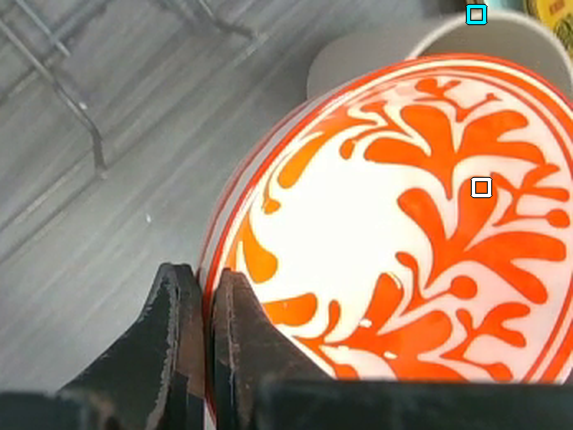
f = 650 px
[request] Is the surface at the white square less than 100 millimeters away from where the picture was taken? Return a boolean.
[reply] false
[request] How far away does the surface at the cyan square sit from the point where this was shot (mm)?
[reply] 248 millimeters
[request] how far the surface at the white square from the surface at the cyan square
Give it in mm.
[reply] 91 millimeters
